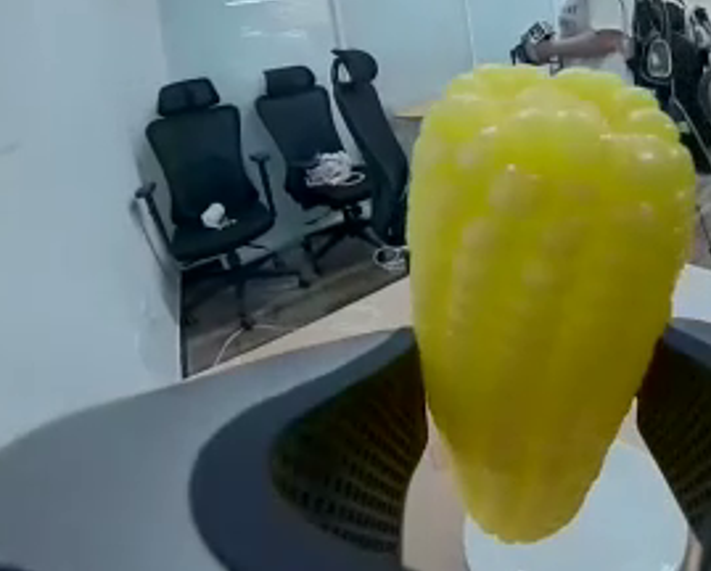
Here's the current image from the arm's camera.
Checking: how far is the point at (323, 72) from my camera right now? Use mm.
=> Approx. 2212 millimeters.
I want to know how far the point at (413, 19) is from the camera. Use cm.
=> Approx. 223.4 centimeters.
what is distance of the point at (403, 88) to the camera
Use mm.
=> Approx. 2393 millimeters.
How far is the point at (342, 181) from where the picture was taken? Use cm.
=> Approx. 216.7 centimeters.
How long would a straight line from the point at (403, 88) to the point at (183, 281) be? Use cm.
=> Approx. 175.1 centimeters.
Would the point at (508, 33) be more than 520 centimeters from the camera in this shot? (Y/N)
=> N.
